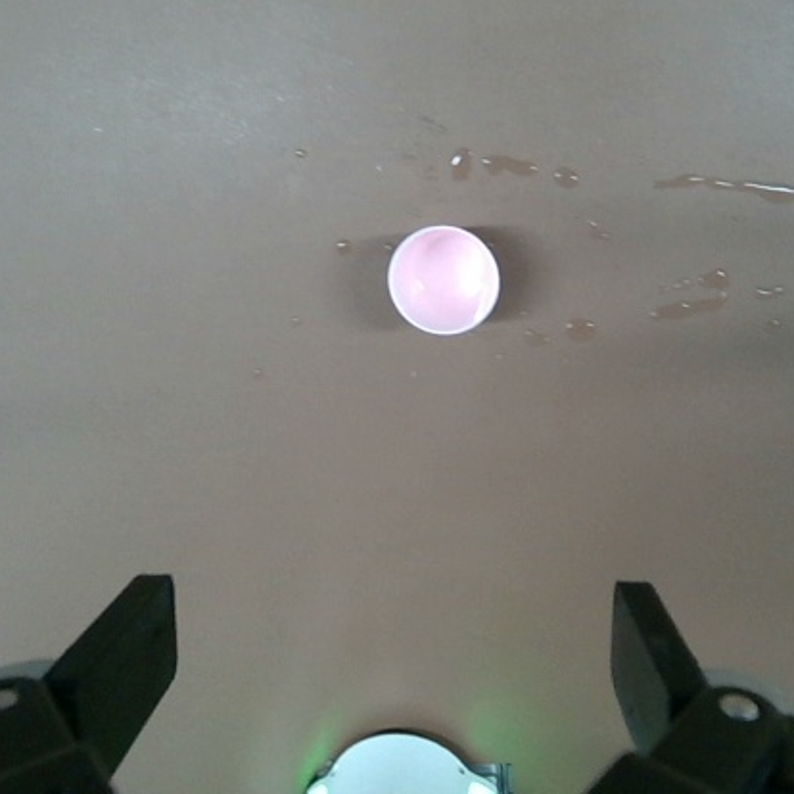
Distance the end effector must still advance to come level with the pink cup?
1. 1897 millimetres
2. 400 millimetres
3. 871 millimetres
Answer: 2.
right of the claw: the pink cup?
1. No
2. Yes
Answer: 2.
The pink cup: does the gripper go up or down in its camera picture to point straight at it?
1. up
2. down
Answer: 1.
